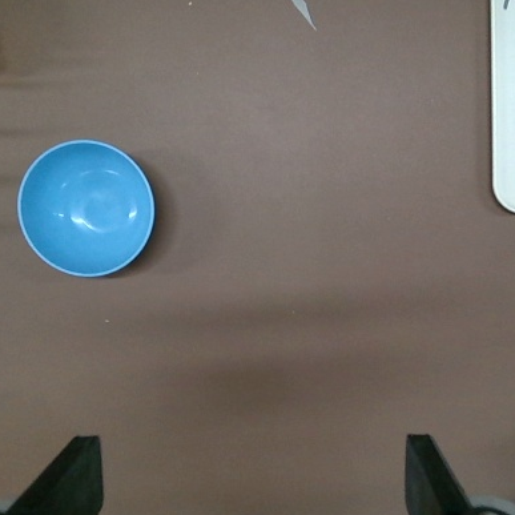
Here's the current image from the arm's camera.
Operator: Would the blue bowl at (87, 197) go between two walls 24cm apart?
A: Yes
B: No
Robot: A
